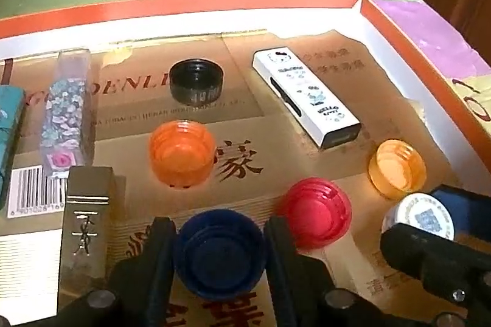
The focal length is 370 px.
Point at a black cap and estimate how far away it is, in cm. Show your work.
Position in the image: (197, 82)
Edges: (168, 83), (222, 83)
Size in pixels = 222 - 168 = 54 px
True size ~ 2.9 cm
Depth = focal length * true size / size in pixels = 370 * 2.9 / 54 = 19.9 cm
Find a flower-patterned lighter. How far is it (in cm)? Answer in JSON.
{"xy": [69, 115], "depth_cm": 16.1}
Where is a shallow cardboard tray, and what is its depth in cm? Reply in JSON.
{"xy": [159, 6], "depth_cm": 22.9}
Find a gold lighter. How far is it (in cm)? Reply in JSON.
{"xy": [84, 231], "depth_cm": 12.6}
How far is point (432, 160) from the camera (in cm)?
19.4
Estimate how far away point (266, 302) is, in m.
0.14
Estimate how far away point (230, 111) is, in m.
0.20
